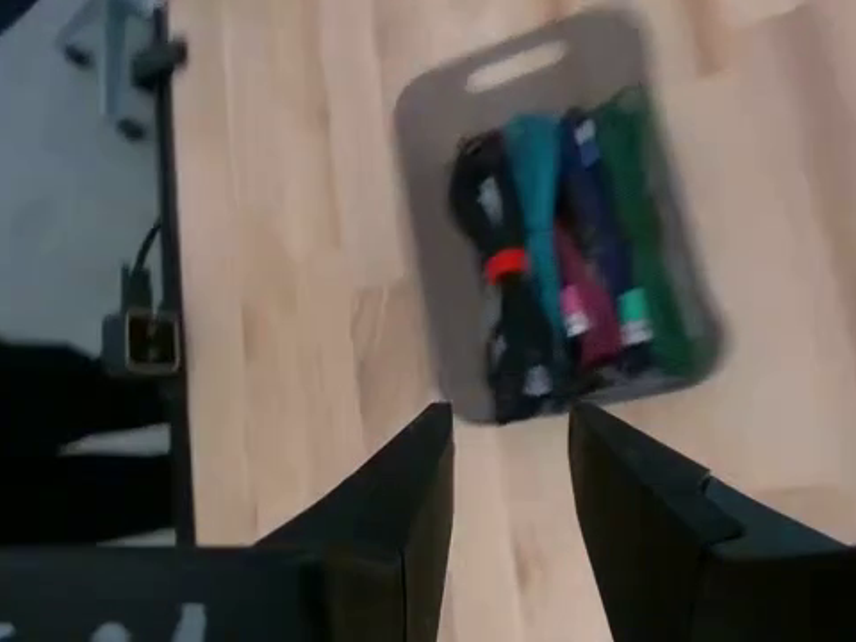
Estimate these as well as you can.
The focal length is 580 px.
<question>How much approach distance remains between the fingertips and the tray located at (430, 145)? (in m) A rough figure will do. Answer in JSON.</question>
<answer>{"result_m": 0.33}</answer>
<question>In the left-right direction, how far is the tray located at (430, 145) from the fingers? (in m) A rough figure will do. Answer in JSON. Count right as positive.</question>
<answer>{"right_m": -0.03}</answer>
